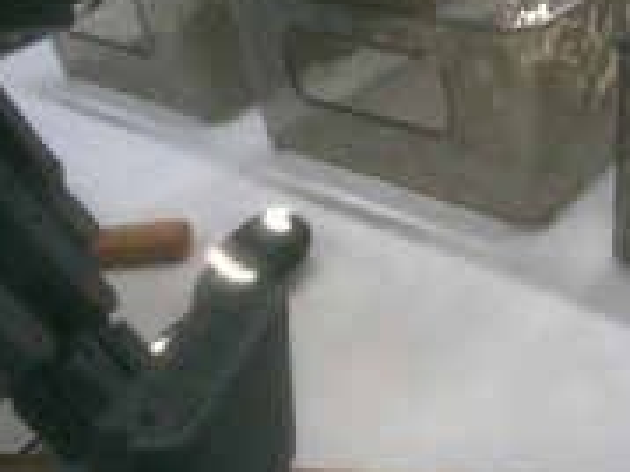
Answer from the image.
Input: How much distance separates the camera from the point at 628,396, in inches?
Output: Around 7.9 inches.
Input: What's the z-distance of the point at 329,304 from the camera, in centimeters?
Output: Around 26.4 centimeters.
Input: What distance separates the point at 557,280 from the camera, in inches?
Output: Around 9.8 inches.
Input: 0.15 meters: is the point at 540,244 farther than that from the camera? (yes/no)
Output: Yes.
